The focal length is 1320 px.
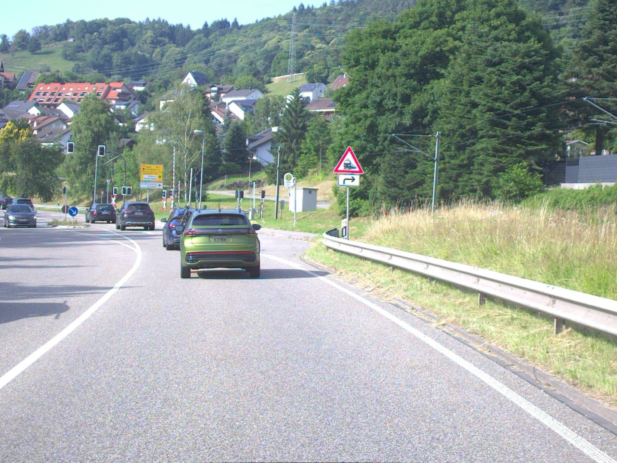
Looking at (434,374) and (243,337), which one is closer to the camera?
(434,374)

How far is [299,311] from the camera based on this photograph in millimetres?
19046

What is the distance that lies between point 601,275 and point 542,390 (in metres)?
7.42

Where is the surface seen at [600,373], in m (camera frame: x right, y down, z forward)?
(2.40, 1.16, 10.88)

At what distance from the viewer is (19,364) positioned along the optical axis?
502 inches

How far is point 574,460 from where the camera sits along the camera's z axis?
8.01m

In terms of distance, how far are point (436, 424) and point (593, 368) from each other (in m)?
2.33

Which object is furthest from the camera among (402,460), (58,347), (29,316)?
(29,316)

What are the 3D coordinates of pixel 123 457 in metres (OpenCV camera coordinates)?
(-1.13, 1.37, 8.03)

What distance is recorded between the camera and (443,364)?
13.0 m

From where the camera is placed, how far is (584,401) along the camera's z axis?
34.2ft

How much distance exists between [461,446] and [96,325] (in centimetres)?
920

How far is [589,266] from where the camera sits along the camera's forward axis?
19.2m

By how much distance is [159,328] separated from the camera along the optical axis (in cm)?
1655

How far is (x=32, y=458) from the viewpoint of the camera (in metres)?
8.07

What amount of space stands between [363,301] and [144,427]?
12040 mm

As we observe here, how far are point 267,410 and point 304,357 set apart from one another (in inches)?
140

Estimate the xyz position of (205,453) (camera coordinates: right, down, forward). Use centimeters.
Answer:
(-65, 138, 826)

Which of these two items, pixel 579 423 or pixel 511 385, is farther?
pixel 511 385

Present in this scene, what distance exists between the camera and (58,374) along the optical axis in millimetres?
12090

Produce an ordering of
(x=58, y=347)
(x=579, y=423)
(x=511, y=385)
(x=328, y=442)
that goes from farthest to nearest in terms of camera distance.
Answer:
(x=58, y=347) > (x=511, y=385) > (x=579, y=423) > (x=328, y=442)

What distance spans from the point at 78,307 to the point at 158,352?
247 inches
